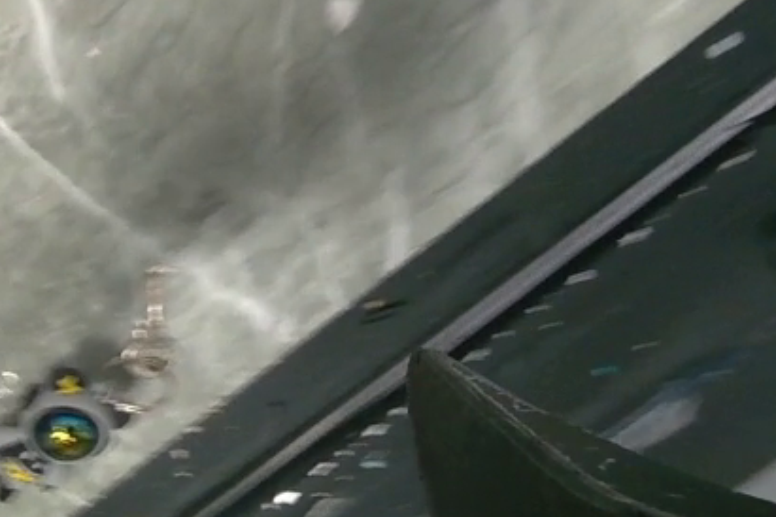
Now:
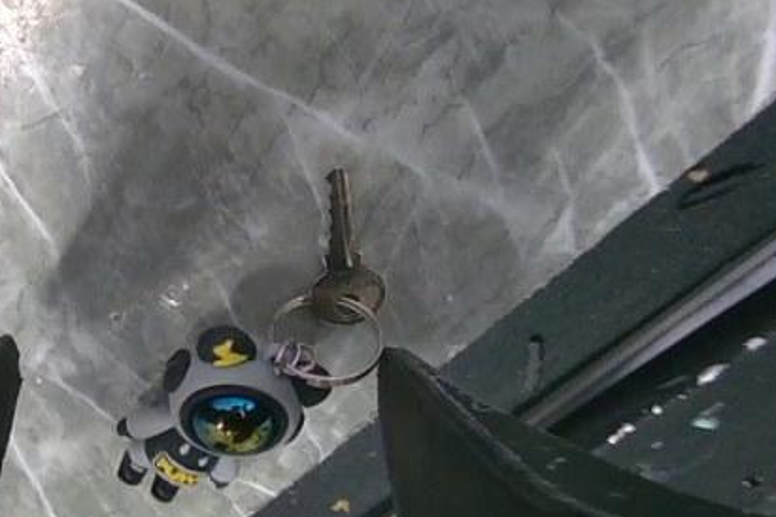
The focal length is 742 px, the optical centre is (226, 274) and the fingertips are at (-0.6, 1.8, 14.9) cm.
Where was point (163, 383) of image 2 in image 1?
[14, 409]
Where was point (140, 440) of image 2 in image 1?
out of view
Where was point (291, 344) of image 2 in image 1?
[111, 383]
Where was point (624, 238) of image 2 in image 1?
[331, 337]
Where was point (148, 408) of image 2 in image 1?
[0, 426]
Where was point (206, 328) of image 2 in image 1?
[52, 369]
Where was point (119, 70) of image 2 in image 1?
[20, 194]
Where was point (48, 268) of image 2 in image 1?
out of view
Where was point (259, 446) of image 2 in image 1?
[80, 452]
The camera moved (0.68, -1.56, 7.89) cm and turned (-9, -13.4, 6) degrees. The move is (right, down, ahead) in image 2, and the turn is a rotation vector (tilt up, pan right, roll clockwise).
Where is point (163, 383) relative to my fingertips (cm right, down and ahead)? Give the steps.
Match in image 1: (14, 409)
Lens distortion: small
With the camera's turn undone = (14, 409) rotated by (9, 13.4, -6) degrees = (203, 299)
Shift in y = 299 - 383 = -84 px
Pixels from centre = 299 - 274 = 25 px
Depth = (focal length * move down - pixels from centre * move ahead) / shift = (742 * (-1.56) - 25 * 7.89) / (-84) = (-1157.52 - 197.25) / (-84) = -1354.77 / (-84) = 16.1 cm
Right of the camera = (x - centre x) * depth / focal length = (163 - 226) * 16.1 / 742 = -1.4 cm
Down from the camera = (y - centre y) * depth / focal length = (383 - 274) * 16.1 / 742 = 2.4 cm
Offset = (right, down, depth) - fingertips = (-1.4, 2.4, 16.1) - (-0.6, 1.8, 14.9) = (-0.8, 0.6, 1.2) cm
Would the fingertips close on that exact spot? maybe
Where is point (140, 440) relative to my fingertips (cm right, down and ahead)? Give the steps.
Match in image 1: out of view, so can't triangulate
Depth ~ 16.7 cm
Right of the camera = (x - centre x) * depth / focal length = (140 - 226) * 16.7 / 742 = -1.9 cm
Down from the camera = (y - centre y) * depth / focal length = (440 - 274) * 16.7 / 742 = 3.7 cm
Offset = (right, down, depth) - fingertips = (-1.9, 3.7, 16.7) - (-0.6, 1.8, 14.9) = (-1.3, 1.9, 1.8) cm
Would the fingertips close on that exact spot? no
